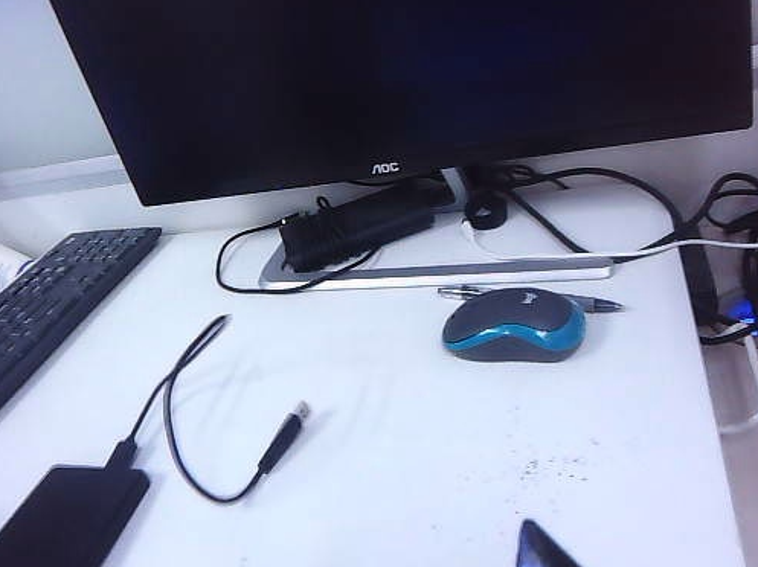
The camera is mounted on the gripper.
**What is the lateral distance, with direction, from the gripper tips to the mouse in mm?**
143 right

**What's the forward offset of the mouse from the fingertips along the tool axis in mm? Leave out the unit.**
322

